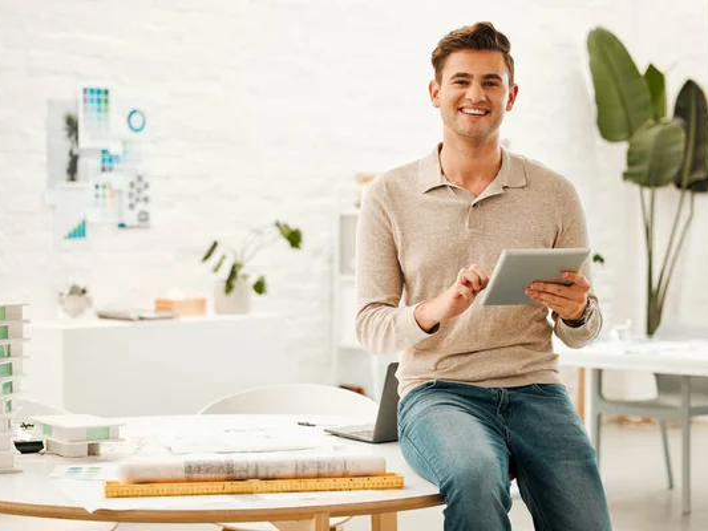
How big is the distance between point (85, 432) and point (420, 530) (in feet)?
8.30

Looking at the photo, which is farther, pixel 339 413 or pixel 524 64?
pixel 524 64

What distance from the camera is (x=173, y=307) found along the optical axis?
553 centimetres

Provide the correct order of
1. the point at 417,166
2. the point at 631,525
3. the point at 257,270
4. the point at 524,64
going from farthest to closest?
the point at 524,64 > the point at 257,270 > the point at 631,525 > the point at 417,166

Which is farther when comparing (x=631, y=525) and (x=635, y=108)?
(x=635, y=108)

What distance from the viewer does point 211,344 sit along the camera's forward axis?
5383 millimetres

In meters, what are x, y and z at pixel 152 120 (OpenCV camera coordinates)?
(-0.97, -0.70, 5.76)

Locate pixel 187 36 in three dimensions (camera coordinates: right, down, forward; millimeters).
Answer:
(-818, -1129, 5917)

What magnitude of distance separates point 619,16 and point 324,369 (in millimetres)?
3109

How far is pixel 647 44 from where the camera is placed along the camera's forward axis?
779 cm

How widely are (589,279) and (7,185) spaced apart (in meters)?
3.26

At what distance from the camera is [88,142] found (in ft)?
18.0

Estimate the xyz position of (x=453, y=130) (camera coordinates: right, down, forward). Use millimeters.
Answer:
(224, -303, 2705)

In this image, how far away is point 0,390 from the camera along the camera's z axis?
2.32 meters

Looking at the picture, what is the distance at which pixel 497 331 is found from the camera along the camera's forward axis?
2570 mm

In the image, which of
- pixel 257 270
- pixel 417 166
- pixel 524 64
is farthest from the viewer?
pixel 524 64

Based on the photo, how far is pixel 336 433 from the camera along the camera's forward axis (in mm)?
2631

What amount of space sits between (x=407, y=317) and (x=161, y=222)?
3499mm

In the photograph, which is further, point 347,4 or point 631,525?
point 347,4

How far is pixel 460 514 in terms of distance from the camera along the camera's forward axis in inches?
83.3

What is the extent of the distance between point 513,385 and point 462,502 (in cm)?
47

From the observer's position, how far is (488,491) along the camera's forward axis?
83.9 inches

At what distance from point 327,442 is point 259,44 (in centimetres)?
403
